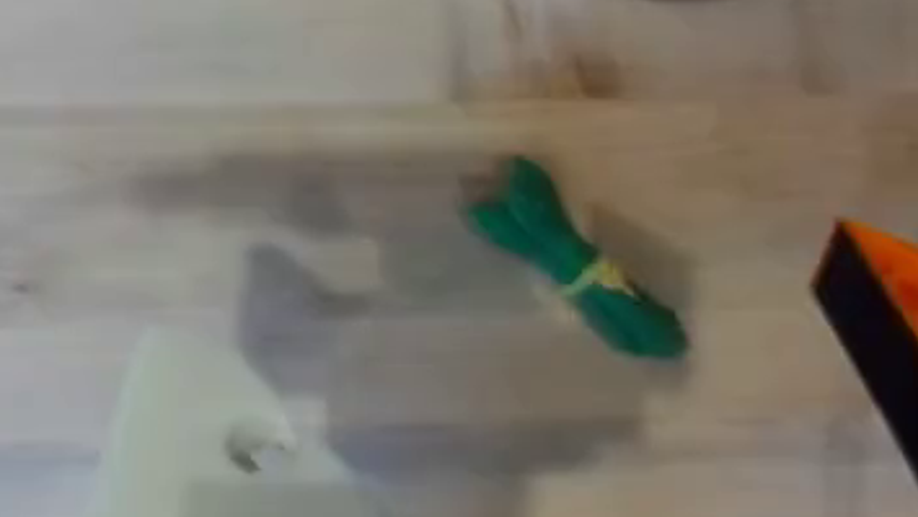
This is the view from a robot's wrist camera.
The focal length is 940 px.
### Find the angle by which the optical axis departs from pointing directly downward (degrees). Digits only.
8

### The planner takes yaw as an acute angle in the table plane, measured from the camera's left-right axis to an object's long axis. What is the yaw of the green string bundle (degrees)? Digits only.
46

